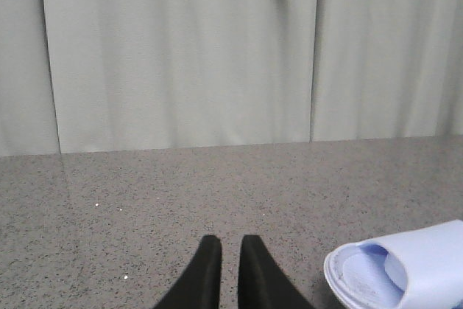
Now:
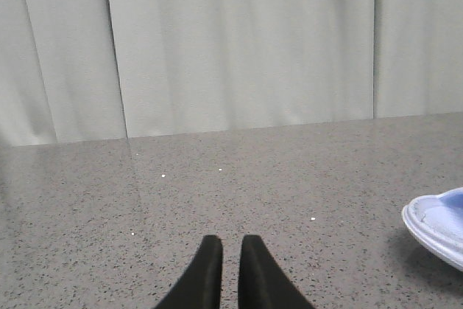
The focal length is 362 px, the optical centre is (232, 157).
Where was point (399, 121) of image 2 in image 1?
[332, 145]
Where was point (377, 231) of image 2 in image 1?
[303, 274]
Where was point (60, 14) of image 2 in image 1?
out of view
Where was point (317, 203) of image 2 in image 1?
hidden
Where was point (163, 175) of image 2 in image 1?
[96, 204]
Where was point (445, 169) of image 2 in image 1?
[368, 203]
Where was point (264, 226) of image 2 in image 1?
hidden
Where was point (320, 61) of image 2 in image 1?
[262, 85]
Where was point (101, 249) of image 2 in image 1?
[23, 300]
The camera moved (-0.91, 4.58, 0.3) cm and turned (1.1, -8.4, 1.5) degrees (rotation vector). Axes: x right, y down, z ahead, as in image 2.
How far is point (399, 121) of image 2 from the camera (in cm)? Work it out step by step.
Match in image 1: (332, 145)
Lens distortion: small
Without the rotation = (332, 145) rotated by (-1.1, 8.4, -1.5) degrees = (392, 148)
Shift in y = 148 - 121 = 27 px
Pixels from centre = 148 - 157 = -9 px
Depth = (focal length * move down - pixels from centre * move ahead) / shift = (362 * 4.58 - (-9) * 0.3) / 27 = (1657.96 - (-2.7)) / 27 = 1660.66 / 27 = 61.5 cm
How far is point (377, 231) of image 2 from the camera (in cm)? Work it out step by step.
Match in image 1: (303, 274)
Lens distortion: small
Without the rotation = (303, 274) rotated by (-1.1, 8.4, -1.5) degrees = (364, 284)
Shift in y = 284 - 231 = 53 px
Pixels from centre = 284 - 157 = 127 px
Depth = (focal length * move down - pixels from centre * move ahead) / shift = (362 * 4.58 - 127 * 0.3) / 53 = (1657.96 - 38.1) / 53 = 1619.86 / 53 = 30.6 cm
